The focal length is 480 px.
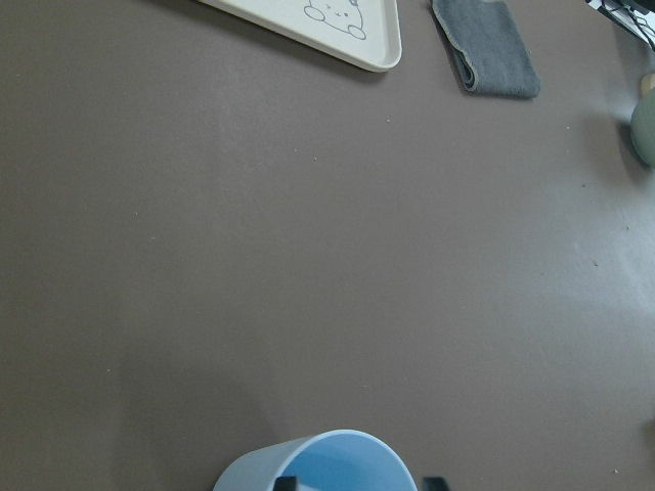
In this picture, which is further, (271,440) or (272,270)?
(272,270)

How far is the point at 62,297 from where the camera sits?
225 mm

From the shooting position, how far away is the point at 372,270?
1.085 feet

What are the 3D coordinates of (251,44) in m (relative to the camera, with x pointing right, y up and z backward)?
(-0.054, 0.144, -0.336)

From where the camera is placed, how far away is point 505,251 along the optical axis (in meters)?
0.416

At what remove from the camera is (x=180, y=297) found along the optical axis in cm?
25.5

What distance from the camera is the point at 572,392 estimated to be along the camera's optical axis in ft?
1.328

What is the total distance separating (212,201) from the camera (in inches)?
11.12

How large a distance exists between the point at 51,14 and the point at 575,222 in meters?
0.485

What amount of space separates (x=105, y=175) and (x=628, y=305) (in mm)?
511

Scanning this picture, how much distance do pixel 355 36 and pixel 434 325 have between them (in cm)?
24.4

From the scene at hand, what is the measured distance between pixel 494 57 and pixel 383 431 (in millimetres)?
394

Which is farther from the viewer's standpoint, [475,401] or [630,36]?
[630,36]

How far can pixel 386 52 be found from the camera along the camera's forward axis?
40.8 cm

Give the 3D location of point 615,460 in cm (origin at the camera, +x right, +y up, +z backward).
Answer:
(24.8, -18.3, -40.7)

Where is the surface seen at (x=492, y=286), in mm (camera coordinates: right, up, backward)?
(136, -32, -393)

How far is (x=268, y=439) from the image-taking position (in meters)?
0.256

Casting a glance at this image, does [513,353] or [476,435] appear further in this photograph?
[513,353]

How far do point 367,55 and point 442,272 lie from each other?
0.190 metres

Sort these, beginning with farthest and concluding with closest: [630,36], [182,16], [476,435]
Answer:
[630,36]
[476,435]
[182,16]

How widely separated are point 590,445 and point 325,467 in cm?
28.0

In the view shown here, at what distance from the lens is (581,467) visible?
382mm

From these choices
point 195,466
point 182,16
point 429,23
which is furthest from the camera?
point 429,23
